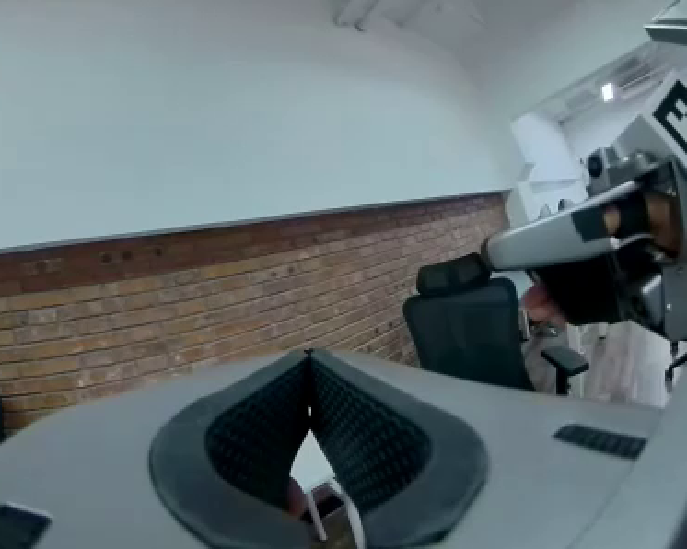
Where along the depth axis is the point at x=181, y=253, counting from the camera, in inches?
37 inches

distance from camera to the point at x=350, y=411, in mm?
94 millimetres

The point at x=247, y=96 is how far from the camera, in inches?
39 inches

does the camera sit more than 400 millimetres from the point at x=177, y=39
Yes

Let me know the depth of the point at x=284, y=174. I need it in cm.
106 centimetres

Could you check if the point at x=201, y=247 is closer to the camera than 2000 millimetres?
Yes

